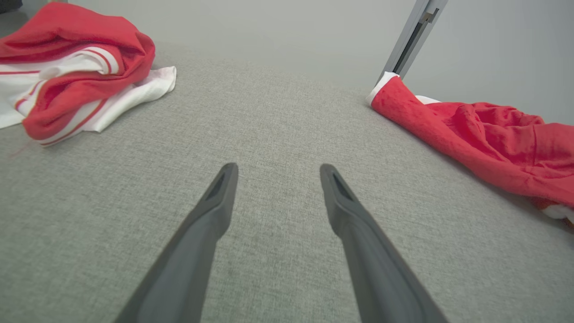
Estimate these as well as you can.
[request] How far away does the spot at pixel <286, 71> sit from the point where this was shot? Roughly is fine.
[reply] 14 inches
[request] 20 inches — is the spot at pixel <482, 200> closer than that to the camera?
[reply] yep
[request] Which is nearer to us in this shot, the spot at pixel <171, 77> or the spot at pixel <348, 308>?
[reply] the spot at pixel <348, 308>
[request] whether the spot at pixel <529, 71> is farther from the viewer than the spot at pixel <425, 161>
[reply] yep
